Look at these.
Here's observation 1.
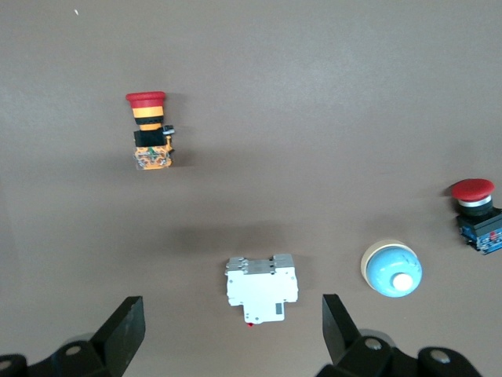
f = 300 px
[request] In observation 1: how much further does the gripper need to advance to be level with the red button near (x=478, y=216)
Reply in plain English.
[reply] The forward offset of the red button near (x=478, y=216) from the gripper's fingertips along the gripper's pointing direction is 16.5 cm.
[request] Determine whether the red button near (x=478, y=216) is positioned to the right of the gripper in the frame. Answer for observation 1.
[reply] yes
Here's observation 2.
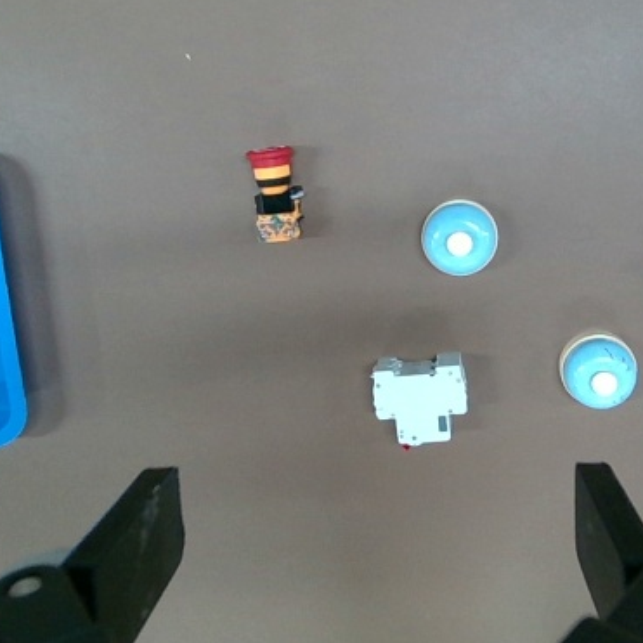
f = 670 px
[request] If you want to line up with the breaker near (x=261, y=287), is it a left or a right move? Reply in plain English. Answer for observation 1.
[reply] To grasp the breaker near (x=261, y=287), the jaws have to slide right.
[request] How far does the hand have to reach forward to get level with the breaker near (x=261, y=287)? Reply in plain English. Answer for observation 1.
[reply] Looking down the gripper's axis, the fingertips are behind the breaker near (x=261, y=287) by 16.2 cm.
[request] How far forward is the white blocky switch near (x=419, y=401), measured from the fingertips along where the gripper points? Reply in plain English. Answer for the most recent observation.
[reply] The gripper's remaining advance to be level with the white blocky switch near (x=419, y=401) is 38.5 cm.
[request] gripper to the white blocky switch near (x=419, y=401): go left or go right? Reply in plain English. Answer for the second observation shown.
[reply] To center on the white blocky switch near (x=419, y=401), the arm must translate right.
